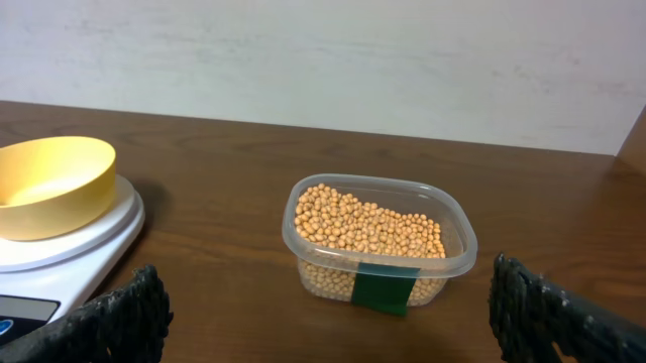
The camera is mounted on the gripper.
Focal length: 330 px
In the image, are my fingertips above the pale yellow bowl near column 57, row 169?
no
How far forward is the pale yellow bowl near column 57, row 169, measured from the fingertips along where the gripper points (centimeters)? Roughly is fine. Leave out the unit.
23
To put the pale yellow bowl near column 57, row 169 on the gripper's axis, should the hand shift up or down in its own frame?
down
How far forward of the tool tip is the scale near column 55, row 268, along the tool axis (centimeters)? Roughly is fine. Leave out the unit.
14
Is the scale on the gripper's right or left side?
left
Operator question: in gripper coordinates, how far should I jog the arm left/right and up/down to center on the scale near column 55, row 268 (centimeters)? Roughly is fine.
left by 22, then down by 11
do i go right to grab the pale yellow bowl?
no
